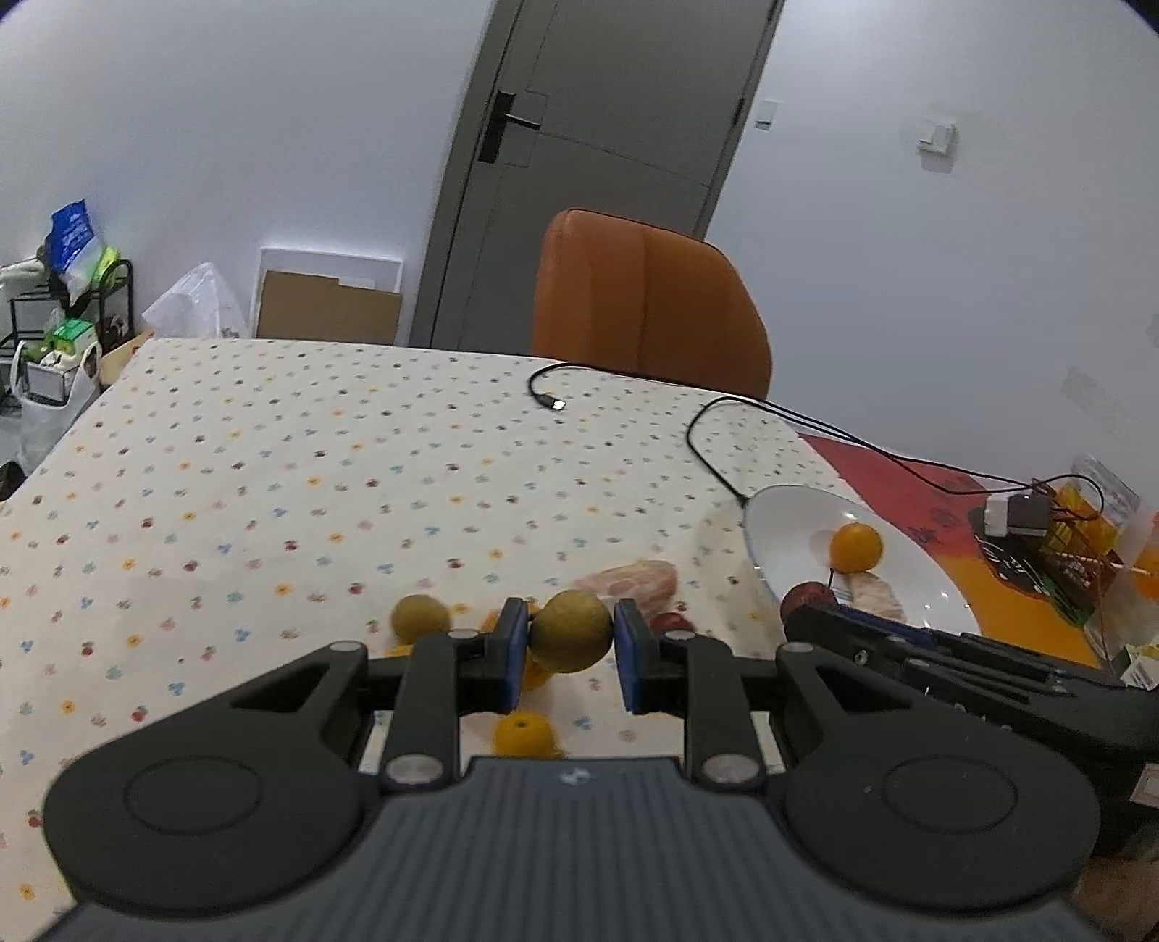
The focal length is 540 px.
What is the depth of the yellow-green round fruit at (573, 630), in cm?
15.1
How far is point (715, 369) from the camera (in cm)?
82.3
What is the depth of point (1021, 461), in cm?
72.0
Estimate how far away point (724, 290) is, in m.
0.79
